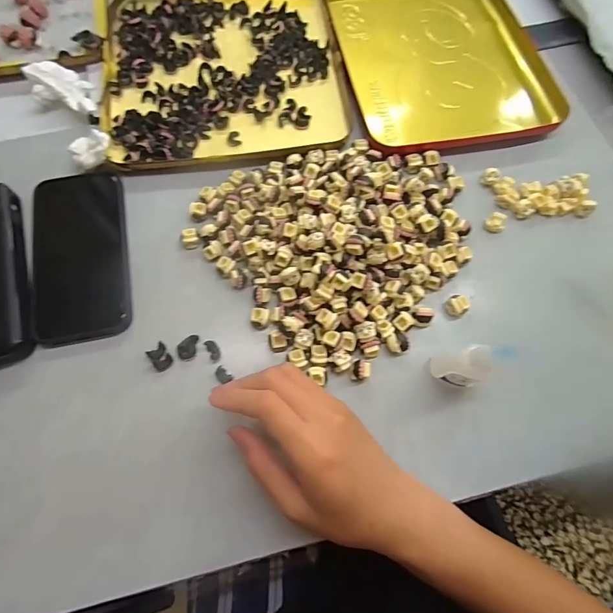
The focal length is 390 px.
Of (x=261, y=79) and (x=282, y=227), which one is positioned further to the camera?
(x=261, y=79)

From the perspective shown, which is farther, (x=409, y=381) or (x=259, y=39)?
(x=259, y=39)

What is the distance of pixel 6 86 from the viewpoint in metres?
0.386

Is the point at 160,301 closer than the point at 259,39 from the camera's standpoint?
Yes

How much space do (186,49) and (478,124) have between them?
0.317 m

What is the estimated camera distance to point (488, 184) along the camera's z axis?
374 millimetres

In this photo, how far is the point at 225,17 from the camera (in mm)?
415

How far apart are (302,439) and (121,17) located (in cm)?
48.8

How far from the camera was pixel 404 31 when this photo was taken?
43.5 cm

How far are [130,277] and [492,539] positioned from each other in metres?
0.329

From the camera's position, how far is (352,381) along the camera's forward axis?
0.315m

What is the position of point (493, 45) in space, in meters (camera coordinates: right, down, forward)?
(0.204, -0.287, 0.426)

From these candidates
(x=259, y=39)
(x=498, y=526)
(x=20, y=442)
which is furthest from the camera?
(x=498, y=526)

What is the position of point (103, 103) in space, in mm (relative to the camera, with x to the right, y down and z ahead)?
(-202, -202, 360)

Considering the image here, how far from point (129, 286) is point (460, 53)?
428 mm

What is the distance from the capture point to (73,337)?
0.977 ft

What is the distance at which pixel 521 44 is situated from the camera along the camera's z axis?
42.1 cm

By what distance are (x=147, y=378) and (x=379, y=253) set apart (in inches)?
8.09

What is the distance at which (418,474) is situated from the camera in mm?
303

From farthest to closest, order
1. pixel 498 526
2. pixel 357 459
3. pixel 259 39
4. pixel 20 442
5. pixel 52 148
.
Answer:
pixel 498 526, pixel 259 39, pixel 52 148, pixel 20 442, pixel 357 459

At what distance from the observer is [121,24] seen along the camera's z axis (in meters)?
0.402

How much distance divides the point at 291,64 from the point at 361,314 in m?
0.290

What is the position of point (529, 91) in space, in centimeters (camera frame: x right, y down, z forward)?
(22.6, -22.0, 40.3)
